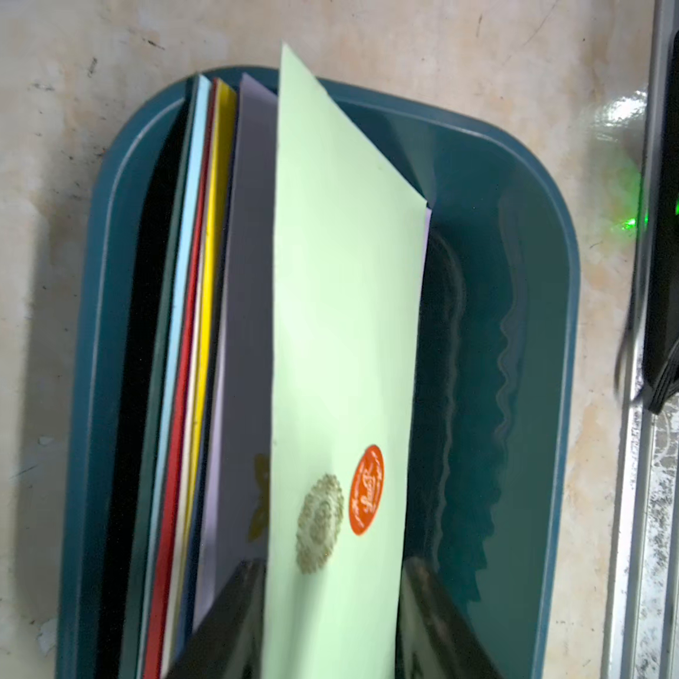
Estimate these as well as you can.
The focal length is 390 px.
**Wrist camera view: which way, up or down, to aim the gripper at the pale green paper envelope located at (343, 306)?
Options: down | up**
up

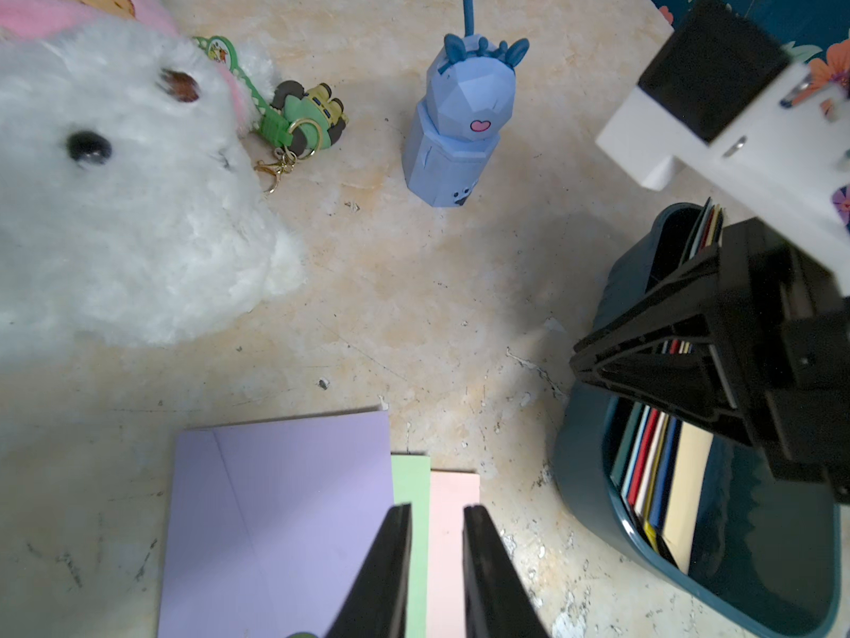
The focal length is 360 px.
**Wrist camera view: which way, up or down, to aim the gripper at the small light-blue toy located at (462, 120)?
Options: down | up**
up

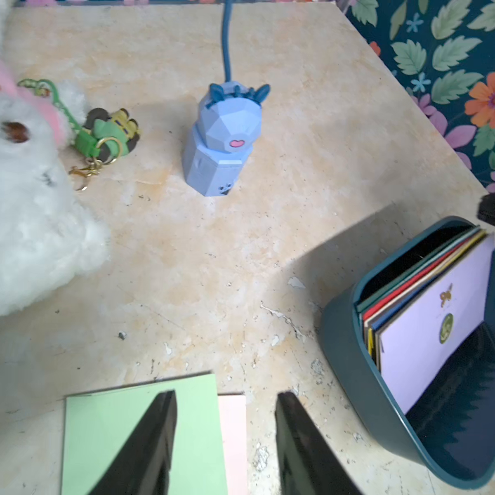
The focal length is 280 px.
**Wrist camera view: which way, up or down, to aim the gripper at the pink envelope located at (232, 437)?
Options: up | down**
down

